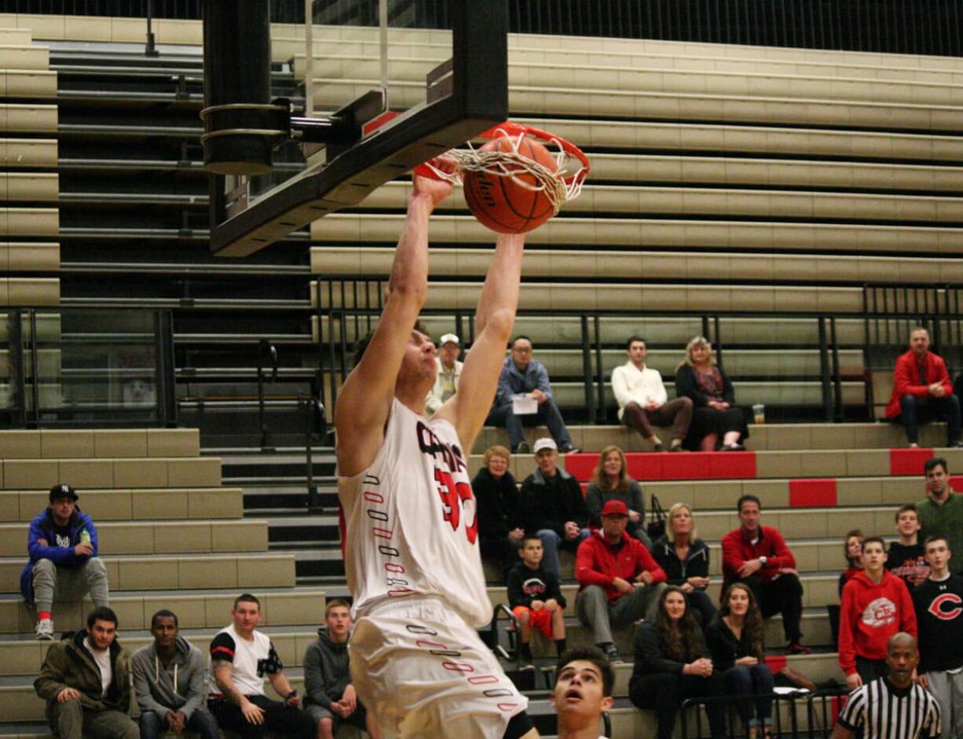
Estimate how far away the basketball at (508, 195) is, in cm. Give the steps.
Endpoints: (510, 136), (510, 234)
True size ~ 29.6 cm
Size in pixels = 234 - 136 = 98 px
Focal length ~ 2760 px
Distance = focal length * true size / size in pixels = 2760 * 29.6 / 98 = 833.6 cm
